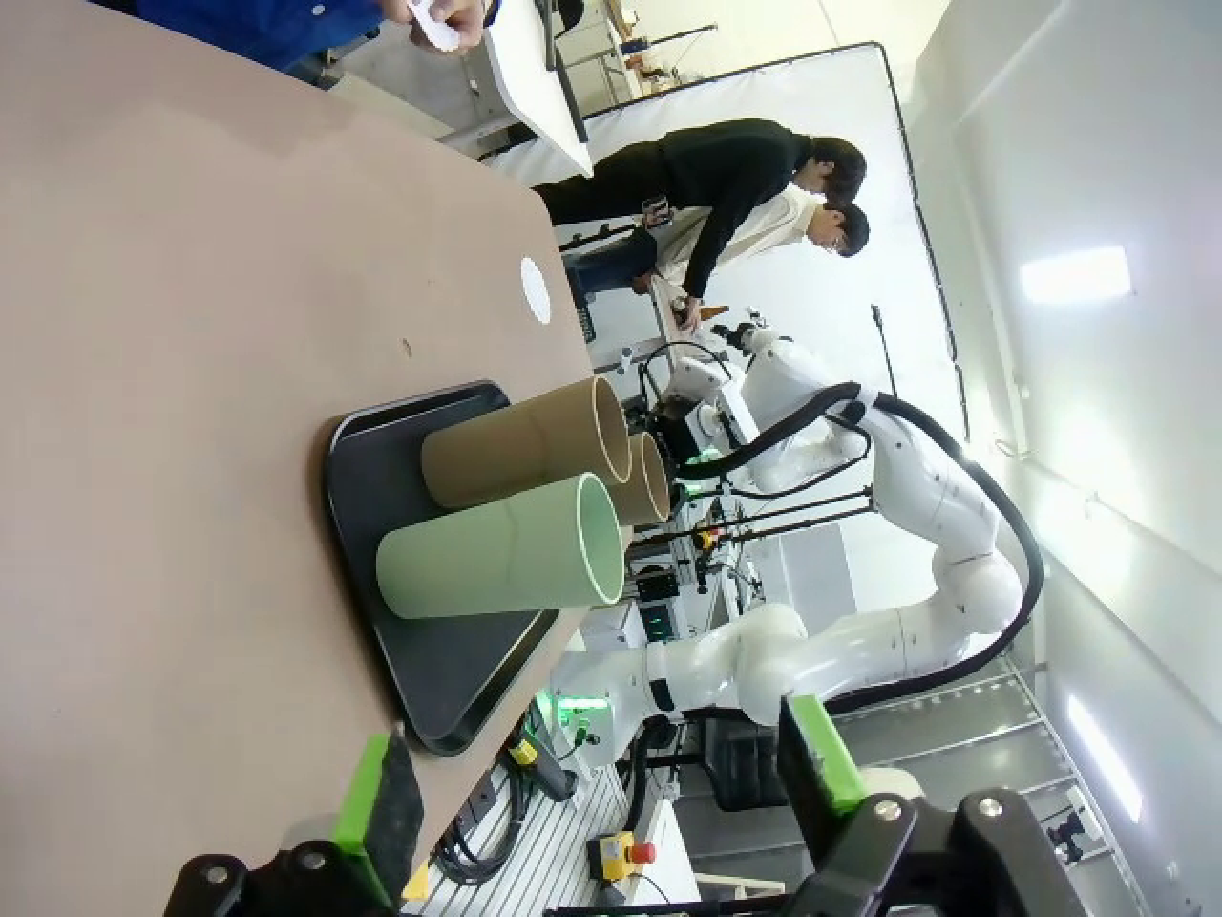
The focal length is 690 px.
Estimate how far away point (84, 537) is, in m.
0.243
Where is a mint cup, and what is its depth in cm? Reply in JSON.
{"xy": [506, 566], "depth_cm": 41.2}
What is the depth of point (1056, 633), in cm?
371.4
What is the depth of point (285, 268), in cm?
42.7
